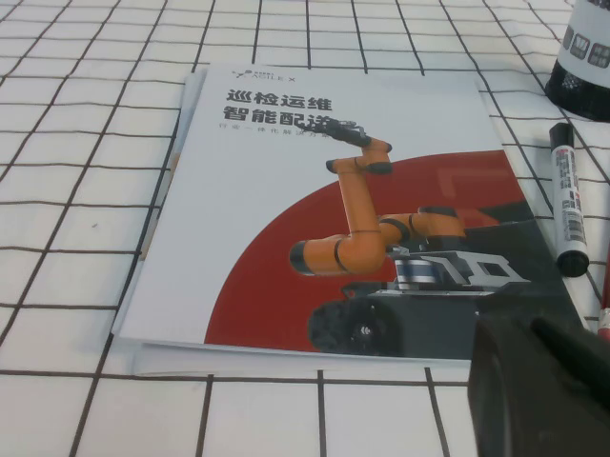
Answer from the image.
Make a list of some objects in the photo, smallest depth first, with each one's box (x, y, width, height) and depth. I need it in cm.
- red pen: [598, 247, 12, 95]; 27.2 cm
- white and black bottle: [550, 123, 39, 154]; 30.0 cm
- brochure with orange robot: [118, 66, 462, 293]; 33.5 cm
- white and black bottle: [545, 0, 65, 122]; 43.2 cm

